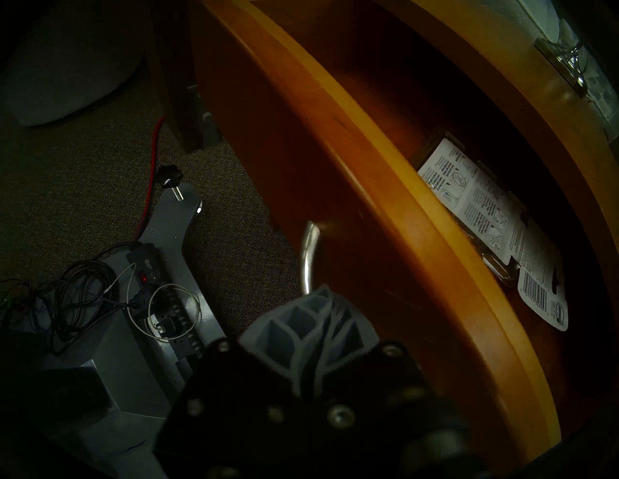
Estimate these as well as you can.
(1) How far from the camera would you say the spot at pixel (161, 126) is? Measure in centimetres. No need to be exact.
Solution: 76 cm
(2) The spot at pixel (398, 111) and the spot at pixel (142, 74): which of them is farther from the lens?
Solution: The spot at pixel (142, 74)
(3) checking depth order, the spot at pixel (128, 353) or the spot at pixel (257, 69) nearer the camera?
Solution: The spot at pixel (257, 69)
